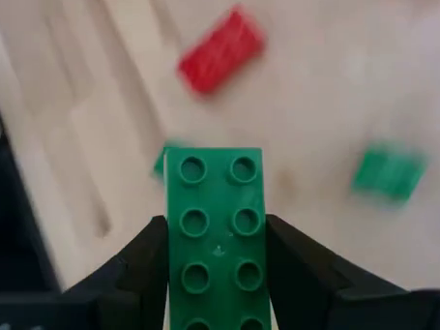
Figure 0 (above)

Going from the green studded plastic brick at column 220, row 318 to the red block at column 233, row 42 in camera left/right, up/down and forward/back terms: 1.0 inches to the right, 5.4 inches up and 5.1 inches forward.
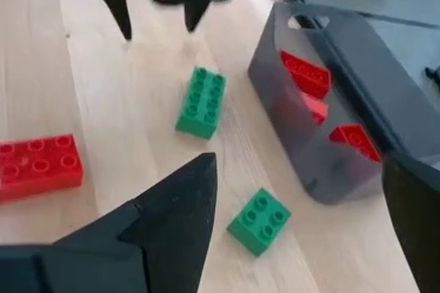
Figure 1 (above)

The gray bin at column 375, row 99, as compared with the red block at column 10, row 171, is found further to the right in the image.
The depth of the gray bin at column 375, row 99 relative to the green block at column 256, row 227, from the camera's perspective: farther.
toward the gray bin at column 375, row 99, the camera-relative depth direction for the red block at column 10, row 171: farther
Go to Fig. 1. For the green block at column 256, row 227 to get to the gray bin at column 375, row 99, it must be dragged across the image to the right.
